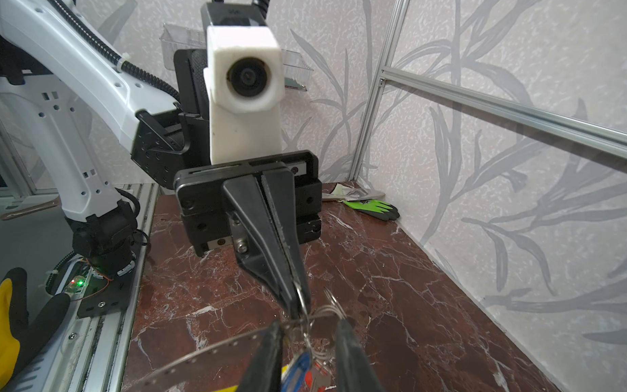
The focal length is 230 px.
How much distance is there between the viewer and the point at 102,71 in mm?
223

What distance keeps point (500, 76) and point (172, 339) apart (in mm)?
817

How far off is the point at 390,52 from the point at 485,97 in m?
0.368

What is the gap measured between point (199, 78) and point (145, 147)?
9.6cm

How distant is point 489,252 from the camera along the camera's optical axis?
22.26 inches

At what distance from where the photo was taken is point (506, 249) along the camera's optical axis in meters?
0.533

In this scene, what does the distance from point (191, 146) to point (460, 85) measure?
2.158ft

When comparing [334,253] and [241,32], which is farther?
[334,253]

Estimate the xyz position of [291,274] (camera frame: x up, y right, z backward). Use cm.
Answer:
(-3.6, -1.1, -11.1)

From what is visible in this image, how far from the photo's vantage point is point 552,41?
17.63 inches

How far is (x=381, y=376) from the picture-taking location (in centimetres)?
39.6

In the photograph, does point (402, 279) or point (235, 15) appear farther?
point (402, 279)

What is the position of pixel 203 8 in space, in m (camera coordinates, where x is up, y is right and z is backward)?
(0.082, -0.051, -0.106)

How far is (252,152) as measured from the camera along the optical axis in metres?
0.164

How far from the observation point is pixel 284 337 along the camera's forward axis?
0.344 feet

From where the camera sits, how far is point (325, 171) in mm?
957

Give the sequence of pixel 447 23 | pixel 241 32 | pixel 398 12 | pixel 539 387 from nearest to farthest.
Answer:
pixel 241 32 < pixel 539 387 < pixel 447 23 < pixel 398 12

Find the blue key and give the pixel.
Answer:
[296,370]
